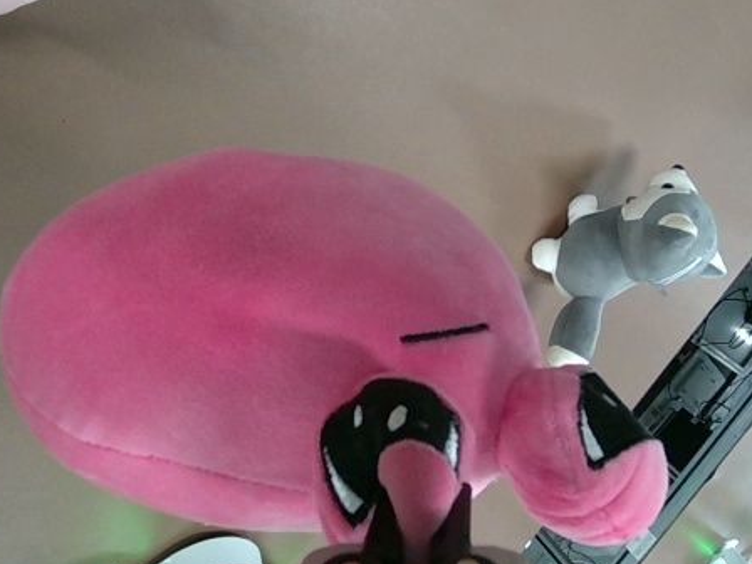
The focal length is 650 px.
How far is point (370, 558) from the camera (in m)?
0.12
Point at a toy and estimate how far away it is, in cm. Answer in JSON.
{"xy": [242, 324], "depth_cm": 18.7}
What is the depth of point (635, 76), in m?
0.72
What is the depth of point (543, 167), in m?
0.71
